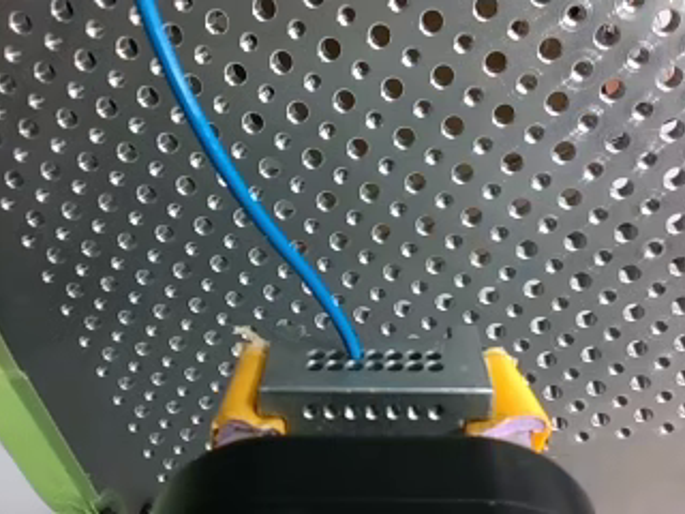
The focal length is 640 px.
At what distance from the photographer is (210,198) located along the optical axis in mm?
292

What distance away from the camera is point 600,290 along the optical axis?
279mm

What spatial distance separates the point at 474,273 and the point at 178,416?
0.607 feet

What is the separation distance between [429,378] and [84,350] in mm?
283

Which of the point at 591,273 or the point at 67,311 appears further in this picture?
the point at 67,311

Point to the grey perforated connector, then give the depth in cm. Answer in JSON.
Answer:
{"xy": [375, 378], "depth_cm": 10.9}

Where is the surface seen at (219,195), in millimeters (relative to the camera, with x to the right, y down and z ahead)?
(-55, -27, 290)

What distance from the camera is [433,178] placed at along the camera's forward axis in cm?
26.9

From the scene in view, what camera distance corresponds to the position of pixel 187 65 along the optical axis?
0.264 metres

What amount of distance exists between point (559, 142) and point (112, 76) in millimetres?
184

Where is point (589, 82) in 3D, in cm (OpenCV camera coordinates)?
(9.2, -6.5, 24.0)

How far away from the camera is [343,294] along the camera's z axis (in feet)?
0.995

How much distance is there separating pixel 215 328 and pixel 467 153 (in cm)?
15.3

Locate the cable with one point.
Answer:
(232, 178)

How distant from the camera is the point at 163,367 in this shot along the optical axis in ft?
1.126

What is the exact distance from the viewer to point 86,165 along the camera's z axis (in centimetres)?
29.5

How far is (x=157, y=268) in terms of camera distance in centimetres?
31.4

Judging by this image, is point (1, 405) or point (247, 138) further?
point (1, 405)

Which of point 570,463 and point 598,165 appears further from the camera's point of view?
point 570,463
